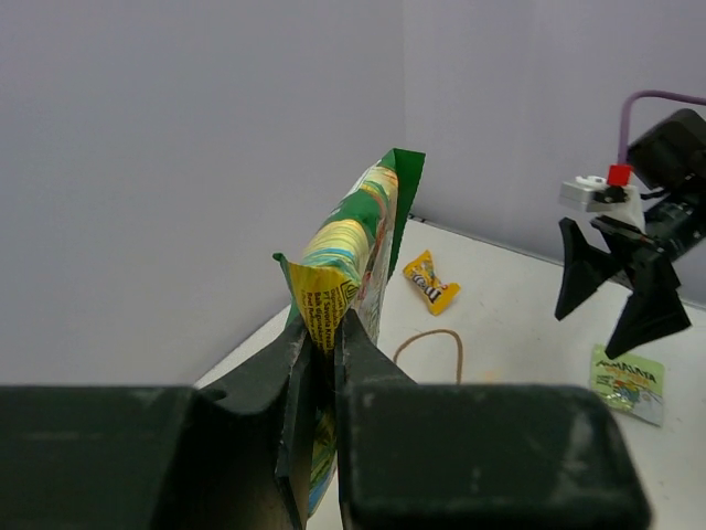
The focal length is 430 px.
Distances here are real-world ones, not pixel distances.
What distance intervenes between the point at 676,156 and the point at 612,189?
0.093 meters

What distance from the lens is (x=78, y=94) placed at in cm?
43.5

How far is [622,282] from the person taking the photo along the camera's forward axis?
0.489 meters

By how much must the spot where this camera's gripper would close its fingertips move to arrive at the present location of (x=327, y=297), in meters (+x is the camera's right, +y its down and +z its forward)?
(0.001, -0.009, -0.035)

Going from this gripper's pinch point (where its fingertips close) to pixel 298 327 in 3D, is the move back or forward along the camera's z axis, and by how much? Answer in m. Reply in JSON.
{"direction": "back", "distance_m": 0.029}

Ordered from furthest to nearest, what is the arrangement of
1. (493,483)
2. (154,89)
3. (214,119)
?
1. (214,119)
2. (154,89)
3. (493,483)

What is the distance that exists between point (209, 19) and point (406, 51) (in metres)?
0.433

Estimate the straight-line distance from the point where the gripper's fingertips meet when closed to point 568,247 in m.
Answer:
0.439

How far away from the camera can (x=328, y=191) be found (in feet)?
2.621

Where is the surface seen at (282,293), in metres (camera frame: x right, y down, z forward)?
(-0.113, 0.044, 0.799)

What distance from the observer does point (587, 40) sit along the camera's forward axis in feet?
2.086

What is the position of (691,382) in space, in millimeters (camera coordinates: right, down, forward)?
(478, 156, 591)

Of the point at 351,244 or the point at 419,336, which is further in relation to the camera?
the point at 419,336

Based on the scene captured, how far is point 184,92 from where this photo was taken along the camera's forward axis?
1.711 feet

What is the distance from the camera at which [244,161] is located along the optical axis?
629 mm

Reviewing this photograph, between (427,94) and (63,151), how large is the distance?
0.644 metres

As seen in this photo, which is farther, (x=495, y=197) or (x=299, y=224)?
(x=495, y=197)

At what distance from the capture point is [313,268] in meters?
0.114

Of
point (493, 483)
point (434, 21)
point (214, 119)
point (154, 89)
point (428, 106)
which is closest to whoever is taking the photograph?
point (493, 483)

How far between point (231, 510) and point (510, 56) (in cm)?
81.7

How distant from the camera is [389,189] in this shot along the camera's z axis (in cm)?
18.0

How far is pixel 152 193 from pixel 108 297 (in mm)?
141

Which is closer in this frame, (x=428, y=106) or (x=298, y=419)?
(x=298, y=419)

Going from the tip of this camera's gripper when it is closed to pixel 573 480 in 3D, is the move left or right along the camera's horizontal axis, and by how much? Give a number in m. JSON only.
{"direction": "right", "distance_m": 0.021}

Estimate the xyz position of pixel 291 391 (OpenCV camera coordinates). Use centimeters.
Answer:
(-1.0, 2.2, 7.9)

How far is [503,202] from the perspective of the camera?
869mm

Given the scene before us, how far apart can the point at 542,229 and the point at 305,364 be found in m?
0.858
